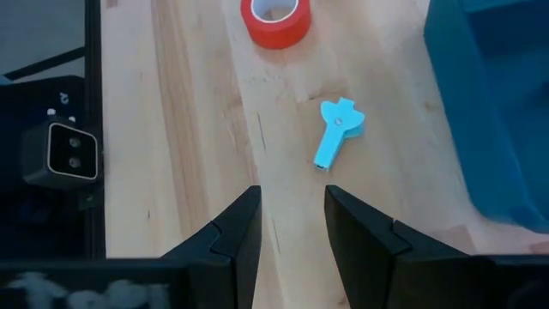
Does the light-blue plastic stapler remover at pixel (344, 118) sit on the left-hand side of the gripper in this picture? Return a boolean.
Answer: false
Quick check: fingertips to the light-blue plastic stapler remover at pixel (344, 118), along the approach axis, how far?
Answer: approximately 0.102 metres
